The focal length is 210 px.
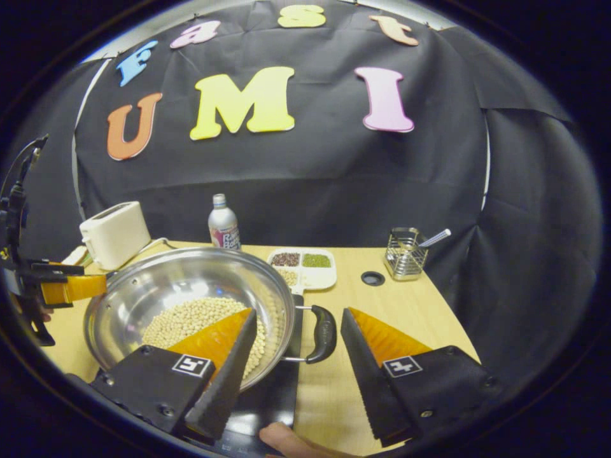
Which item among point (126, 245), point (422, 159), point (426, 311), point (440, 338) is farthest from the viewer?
point (422, 159)

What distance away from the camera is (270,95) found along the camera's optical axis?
51.1 cm

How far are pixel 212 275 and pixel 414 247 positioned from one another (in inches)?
14.80

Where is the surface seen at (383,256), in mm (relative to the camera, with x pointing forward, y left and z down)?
(501, -203, 78)

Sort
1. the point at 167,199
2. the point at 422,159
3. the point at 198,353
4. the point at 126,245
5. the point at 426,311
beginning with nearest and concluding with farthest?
1. the point at 198,353
2. the point at 426,311
3. the point at 126,245
4. the point at 422,159
5. the point at 167,199

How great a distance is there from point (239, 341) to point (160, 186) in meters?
0.766

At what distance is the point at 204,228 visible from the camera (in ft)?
2.240

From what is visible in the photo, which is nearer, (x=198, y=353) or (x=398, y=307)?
(x=198, y=353)

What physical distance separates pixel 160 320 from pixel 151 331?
28 millimetres

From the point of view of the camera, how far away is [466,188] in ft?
1.824

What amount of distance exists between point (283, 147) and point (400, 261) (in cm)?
47.9

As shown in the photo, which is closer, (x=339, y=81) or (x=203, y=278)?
(x=203, y=278)

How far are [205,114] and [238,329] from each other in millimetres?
724

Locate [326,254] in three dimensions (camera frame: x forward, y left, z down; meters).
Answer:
(0.502, -0.053, 0.072)

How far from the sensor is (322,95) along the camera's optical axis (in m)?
0.503

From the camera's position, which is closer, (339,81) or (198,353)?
(198,353)

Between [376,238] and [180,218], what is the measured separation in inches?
28.19

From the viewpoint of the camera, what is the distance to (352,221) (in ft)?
2.153

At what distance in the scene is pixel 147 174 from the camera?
1.929 feet

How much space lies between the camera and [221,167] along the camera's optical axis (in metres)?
0.601

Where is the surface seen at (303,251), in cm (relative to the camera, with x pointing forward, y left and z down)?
(52.4, 0.4, 6.6)

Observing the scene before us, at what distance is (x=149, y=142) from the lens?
53.5cm

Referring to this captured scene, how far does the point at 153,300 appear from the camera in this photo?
248mm
